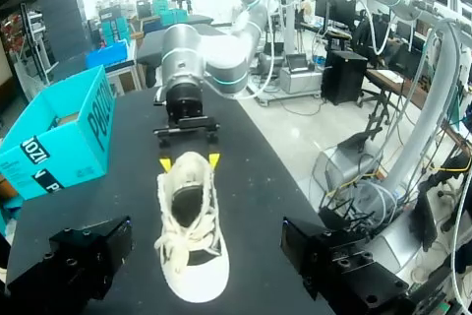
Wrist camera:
the shoe near column 192, row 231 physical width: 7.7 cm
the open shoebox near column 67, row 143 distance from viewpoint: 35.3 cm
the shoe near column 192, row 231 distance to camera: 24.3 cm
